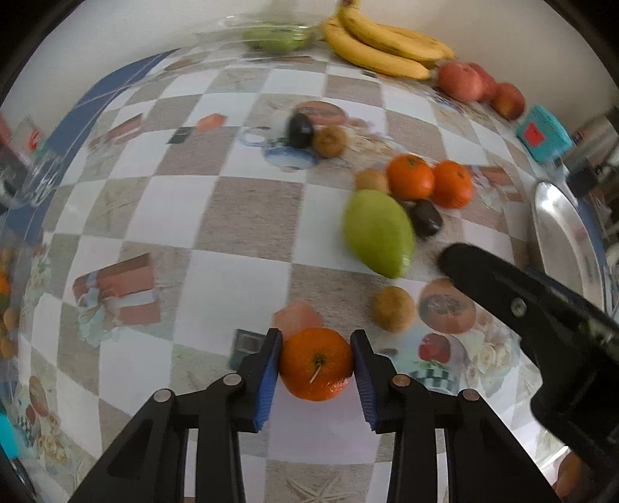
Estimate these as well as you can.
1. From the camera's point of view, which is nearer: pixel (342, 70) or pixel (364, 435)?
pixel (364, 435)
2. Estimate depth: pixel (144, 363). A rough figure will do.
116 mm
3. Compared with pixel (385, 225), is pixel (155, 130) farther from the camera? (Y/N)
Y
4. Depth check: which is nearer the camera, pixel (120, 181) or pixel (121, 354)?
pixel (121, 354)
